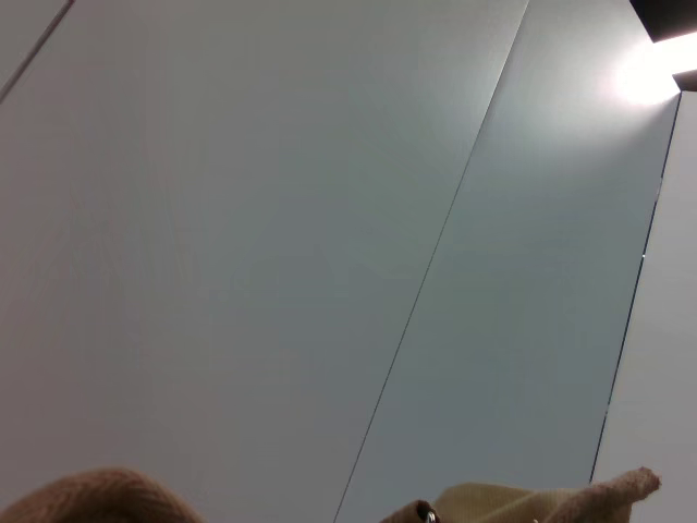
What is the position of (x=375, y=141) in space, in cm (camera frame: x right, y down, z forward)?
(3.1, -11.2, 60.2)

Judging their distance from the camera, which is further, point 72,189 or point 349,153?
point 349,153

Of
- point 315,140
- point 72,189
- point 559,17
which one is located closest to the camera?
point 72,189

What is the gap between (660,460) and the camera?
2.638 ft

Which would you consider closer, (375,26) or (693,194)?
(375,26)

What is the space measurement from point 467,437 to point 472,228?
0.21 meters

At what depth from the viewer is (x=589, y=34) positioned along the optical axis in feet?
2.83

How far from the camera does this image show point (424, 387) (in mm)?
635

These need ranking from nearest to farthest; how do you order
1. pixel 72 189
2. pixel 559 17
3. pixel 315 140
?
pixel 72 189 < pixel 315 140 < pixel 559 17

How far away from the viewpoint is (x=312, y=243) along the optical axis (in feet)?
1.80

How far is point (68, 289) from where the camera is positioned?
1.363ft

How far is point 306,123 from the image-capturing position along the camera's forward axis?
54.8 cm

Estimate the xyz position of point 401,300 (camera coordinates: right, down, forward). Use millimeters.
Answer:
(56, 33, 618)

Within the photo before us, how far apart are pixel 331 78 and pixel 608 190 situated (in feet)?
1.60

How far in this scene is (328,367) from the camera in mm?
558

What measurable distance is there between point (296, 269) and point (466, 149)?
0.26m

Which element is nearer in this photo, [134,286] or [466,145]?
[134,286]

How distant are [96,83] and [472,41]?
1.364ft

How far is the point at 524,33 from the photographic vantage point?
0.76 meters

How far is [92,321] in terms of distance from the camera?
16.73 inches

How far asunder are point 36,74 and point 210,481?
296mm

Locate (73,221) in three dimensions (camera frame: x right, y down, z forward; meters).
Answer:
(-0.167, -0.027, 0.418)

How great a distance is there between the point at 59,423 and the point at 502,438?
46.8cm
